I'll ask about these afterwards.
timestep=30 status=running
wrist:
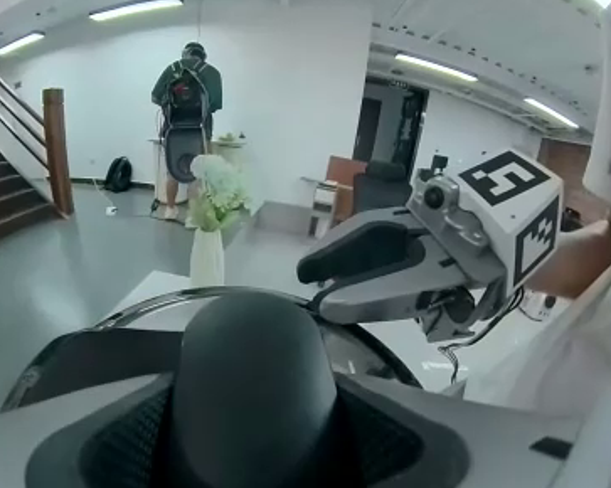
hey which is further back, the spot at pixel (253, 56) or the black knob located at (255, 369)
The spot at pixel (253, 56) is the farther one.
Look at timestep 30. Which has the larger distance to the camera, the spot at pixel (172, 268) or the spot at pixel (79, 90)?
The spot at pixel (79, 90) is farther.
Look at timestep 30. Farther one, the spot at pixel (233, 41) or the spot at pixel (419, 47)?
I think the spot at pixel (419, 47).
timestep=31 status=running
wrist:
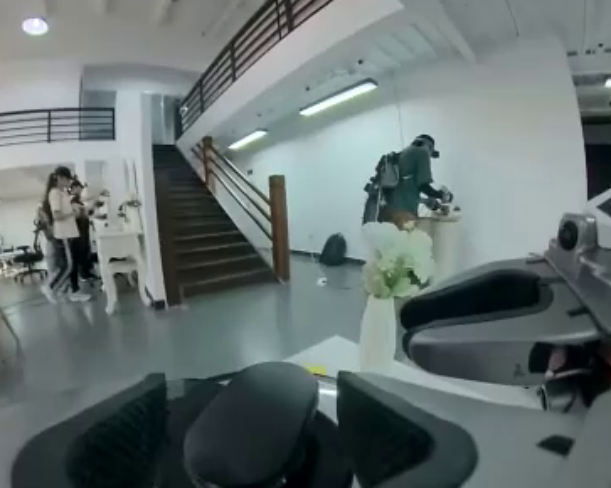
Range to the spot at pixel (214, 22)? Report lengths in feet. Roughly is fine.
That's 16 ft.
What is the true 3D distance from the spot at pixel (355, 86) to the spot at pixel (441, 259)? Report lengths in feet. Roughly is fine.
It's about 7 ft.
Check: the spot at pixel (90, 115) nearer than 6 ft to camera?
no
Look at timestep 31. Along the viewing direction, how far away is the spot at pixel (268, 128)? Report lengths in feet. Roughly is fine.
Depth: 16 ft.
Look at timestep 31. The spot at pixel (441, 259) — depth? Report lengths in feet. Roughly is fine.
The camera is 8 ft from the spot at pixel (441, 259).
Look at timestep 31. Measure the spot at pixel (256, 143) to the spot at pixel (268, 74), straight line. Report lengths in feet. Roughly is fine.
8 ft
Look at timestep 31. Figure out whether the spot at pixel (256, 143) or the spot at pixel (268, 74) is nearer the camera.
The spot at pixel (268, 74) is closer to the camera.
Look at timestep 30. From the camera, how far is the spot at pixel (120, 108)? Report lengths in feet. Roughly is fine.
8 ft or so.
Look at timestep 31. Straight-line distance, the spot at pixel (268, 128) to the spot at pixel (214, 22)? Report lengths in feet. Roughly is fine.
Best guess: 12 ft.
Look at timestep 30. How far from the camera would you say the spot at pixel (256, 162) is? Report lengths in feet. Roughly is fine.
Around 10 ft.
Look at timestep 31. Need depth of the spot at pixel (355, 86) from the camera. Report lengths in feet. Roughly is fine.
Depth: 9 ft.
